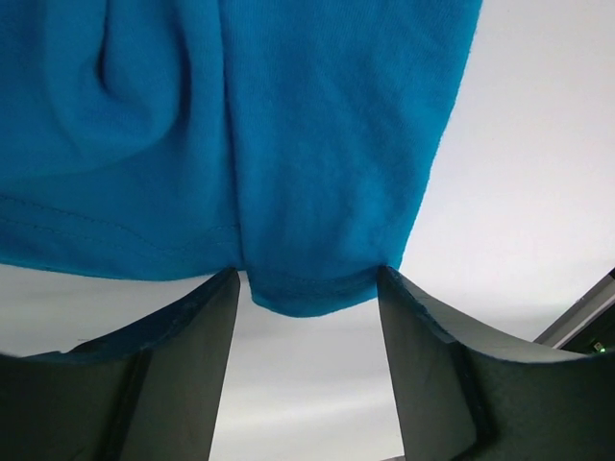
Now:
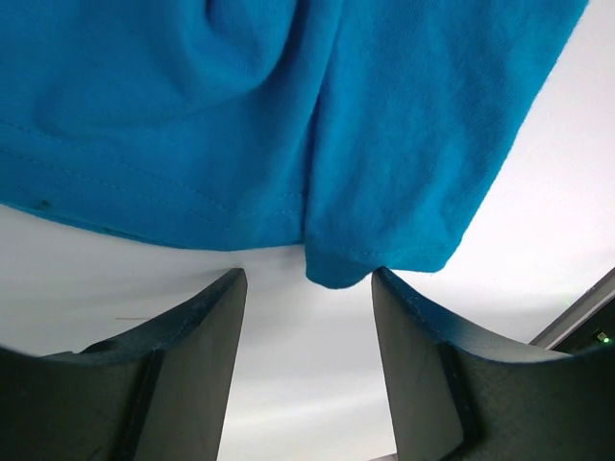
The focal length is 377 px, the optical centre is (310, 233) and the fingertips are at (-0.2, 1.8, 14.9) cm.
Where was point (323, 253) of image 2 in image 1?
[263, 281]
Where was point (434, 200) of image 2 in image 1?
[360, 231]
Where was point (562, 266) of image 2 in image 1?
[541, 276]
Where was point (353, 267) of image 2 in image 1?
[292, 294]
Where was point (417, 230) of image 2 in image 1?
[347, 259]
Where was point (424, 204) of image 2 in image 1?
[349, 235]
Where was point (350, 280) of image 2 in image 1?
[295, 305]
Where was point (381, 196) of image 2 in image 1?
[308, 229]
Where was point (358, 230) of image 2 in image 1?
[292, 259]
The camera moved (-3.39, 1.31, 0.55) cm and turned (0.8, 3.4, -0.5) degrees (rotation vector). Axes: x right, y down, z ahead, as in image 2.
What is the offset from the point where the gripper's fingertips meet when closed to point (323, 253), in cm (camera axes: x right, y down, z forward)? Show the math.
Same point in image 1: (263, 281)
Lens distortion: small
Corrected for the turn = (263, 281) rotated by (-0.8, -3.4, 0.5) degrees = (240, 286)
Parallax in x = 240 - 323 = -83 px
Pixels from centre = 240 - 310 = -70 px
Depth = (focal length * move right - pixels from centre * move ahead) / parallax = (377 * (-3.39) - (-70) * 0.55) / (-83) = (-1278.03 - (-38.5)) / (-83) = -1239.53 / (-83) = 14.9 cm
Right of the camera = (x - centre x) * depth / focal length = (323 - 310) * 14.9 / 377 = 0.5 cm
Down from the camera = (y - centre y) * depth / focal length = (253 - 233) * 14.9 / 377 = 0.8 cm
From the fingertips = (right, down, depth) - fingertips = (0.5, 0.8, 14.9) - (-0.2, 1.8, 14.9) = (0.7, -1.0, 0.0) cm
If I closed now, would that point be between the fingertips? maybe
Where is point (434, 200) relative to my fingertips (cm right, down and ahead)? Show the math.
Same point in image 1: (360, 231)
Lens distortion: small
Corrected for the turn = (360, 231) rotated by (-0.8, -3.4, 0.5) degrees = (337, 237)
Parallax in x = 337 - 434 = -97 px
Pixels from centre = 337 - 310 = 27 px
Depth = (focal length * move right - pixels from centre * move ahead) / parallax = (377 * (-3.39) - 27 * 0.55) / (-97) = (-1278.03 - 14.85) / (-97) = -1292.88 / (-97) = 13.3 cm
Right of the camera = (x - centre x) * depth / focal length = (434 - 310) * 13.3 / 377 = 4.4 cm
Down from the camera = (y - centre y) * depth / focal length = (200 - 233) * 13.3 / 377 = -1.2 cm
From the fingertips = (right, down, depth) - fingertips = (4.4, -1.2, 13.3) - (-0.2, 1.8, 14.9) = (4.6, -3.0, -1.6) cm
If I closed now, would that point be between the fingertips? no
